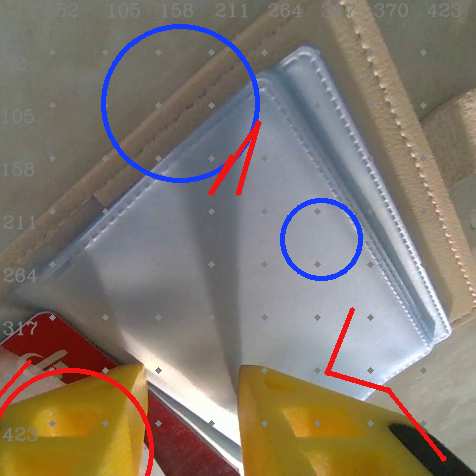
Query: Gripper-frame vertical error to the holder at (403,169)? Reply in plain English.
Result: Nudge it 0.048 m up.
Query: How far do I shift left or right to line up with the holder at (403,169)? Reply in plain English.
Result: 0.048 m to the right, approximately.
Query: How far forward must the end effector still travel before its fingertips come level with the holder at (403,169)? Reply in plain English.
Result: Estimated 0.017 m.
